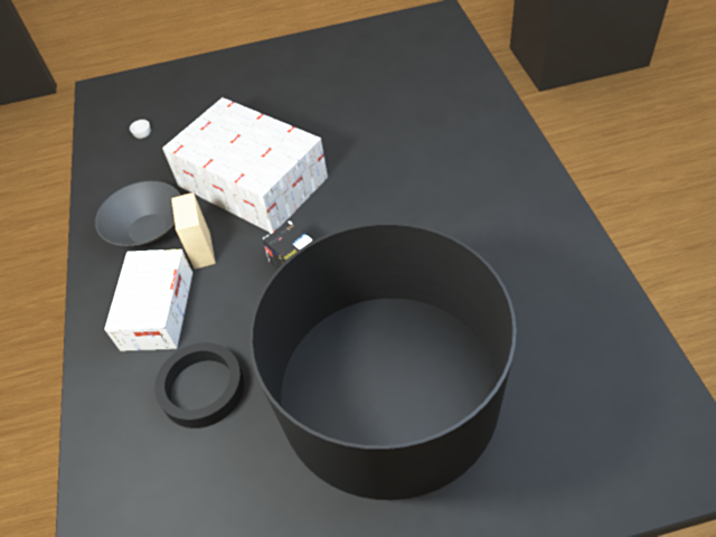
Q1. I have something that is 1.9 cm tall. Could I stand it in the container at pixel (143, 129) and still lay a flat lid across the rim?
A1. No

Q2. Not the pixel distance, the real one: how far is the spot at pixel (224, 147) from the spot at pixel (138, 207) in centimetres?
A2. 15.8

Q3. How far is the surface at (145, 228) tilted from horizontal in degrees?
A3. 0

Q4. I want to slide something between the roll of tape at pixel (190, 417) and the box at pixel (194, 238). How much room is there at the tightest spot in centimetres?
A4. 13.5

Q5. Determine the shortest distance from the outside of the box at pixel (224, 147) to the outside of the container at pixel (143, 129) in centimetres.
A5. 12.7

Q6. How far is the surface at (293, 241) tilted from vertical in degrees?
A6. 90

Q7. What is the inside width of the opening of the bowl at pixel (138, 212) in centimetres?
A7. 11.8

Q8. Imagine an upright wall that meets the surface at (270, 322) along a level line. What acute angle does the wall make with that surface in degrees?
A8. 1

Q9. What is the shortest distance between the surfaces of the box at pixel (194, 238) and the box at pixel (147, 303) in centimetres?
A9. 0.6

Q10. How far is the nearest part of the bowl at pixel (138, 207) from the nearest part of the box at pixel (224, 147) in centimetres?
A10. 2.6

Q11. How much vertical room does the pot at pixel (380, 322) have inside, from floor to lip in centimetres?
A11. 13.4

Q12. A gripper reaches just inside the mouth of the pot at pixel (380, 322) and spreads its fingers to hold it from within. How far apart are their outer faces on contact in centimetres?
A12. 25.2

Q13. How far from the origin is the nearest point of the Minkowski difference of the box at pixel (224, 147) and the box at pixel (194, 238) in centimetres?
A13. 4.5

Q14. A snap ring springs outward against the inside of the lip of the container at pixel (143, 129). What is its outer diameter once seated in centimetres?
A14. 2.8

